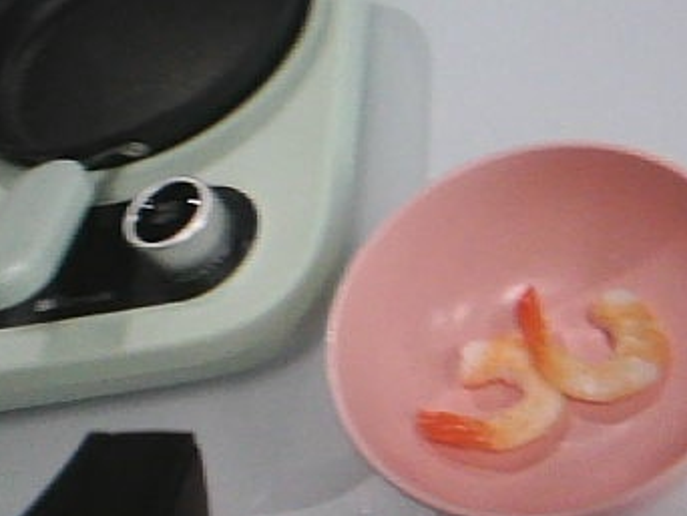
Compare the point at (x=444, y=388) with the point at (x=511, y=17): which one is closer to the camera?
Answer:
the point at (x=444, y=388)
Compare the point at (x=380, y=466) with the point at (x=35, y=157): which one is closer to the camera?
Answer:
the point at (x=380, y=466)
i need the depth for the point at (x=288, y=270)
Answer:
340 mm
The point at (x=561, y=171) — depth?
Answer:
331 mm
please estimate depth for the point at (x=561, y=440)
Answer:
324 mm
